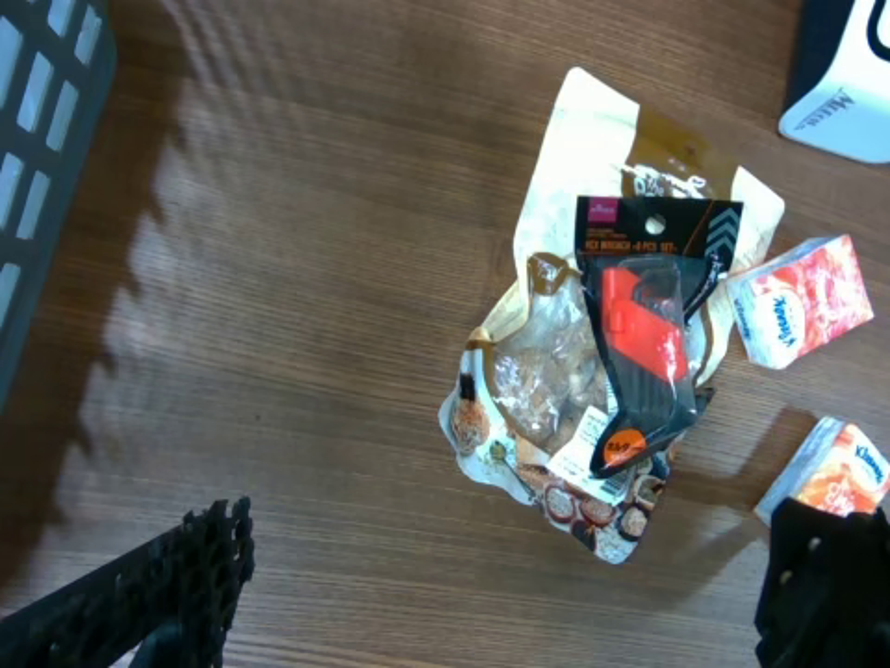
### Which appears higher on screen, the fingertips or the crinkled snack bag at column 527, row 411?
the crinkled snack bag at column 527, row 411

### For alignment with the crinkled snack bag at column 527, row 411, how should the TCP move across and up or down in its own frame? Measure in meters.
left 0.003 m; down 0.087 m

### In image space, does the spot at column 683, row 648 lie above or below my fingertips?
below

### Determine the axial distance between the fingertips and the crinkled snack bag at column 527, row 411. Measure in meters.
0.173 m

